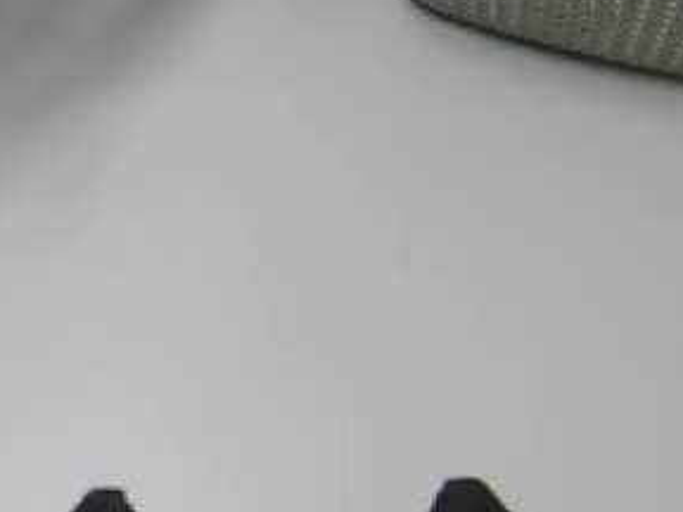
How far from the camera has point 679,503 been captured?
0.371m

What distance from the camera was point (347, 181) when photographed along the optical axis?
46.1cm

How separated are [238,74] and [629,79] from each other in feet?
0.547

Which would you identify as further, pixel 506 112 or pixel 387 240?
pixel 506 112

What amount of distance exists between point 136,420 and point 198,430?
0.82 inches

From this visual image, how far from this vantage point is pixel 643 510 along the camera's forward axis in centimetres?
36.8

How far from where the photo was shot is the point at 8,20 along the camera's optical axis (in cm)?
51.9

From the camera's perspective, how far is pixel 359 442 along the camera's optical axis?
380 mm

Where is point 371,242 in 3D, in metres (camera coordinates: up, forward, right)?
(0.005, 0.439, 0.011)

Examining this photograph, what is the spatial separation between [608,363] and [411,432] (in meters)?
0.076

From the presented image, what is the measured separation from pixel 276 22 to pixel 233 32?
20 millimetres

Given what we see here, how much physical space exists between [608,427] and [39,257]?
212 mm

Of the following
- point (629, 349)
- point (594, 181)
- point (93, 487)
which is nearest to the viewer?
point (93, 487)

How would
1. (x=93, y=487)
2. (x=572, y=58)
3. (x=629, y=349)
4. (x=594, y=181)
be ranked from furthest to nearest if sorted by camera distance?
(x=572, y=58), (x=594, y=181), (x=629, y=349), (x=93, y=487)

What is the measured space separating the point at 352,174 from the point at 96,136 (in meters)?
0.105

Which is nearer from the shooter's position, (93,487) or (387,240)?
(93,487)

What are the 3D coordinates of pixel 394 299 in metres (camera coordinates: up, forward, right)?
(-0.016, 0.421, 0.019)

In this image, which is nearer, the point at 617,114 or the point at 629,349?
the point at 629,349

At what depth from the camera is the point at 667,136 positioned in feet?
1.593

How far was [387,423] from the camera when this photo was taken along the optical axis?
0.385 meters

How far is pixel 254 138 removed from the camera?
475mm

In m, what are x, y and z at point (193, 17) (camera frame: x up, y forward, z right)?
(0.106, 0.525, -0.066)

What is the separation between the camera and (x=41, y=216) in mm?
441
